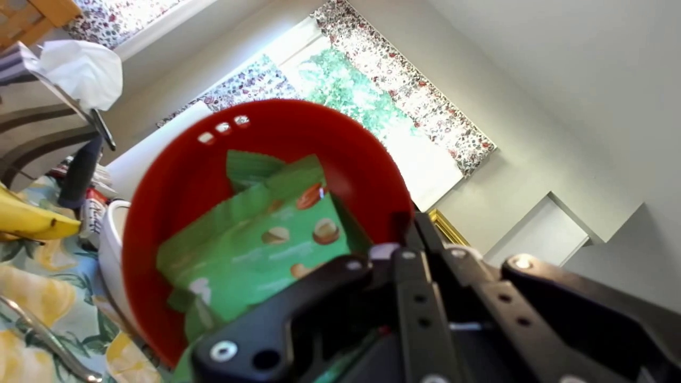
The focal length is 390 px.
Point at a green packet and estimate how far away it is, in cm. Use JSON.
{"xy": [265, 239], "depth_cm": 15.4}
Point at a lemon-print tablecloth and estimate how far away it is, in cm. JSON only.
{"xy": [36, 287], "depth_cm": 37.9}
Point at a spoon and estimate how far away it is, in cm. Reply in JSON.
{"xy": [51, 339], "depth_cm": 35.6}
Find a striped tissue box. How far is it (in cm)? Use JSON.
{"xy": [36, 120], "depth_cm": 46.3}
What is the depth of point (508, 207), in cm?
210.7
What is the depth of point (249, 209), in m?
0.165
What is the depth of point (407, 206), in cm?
16.7
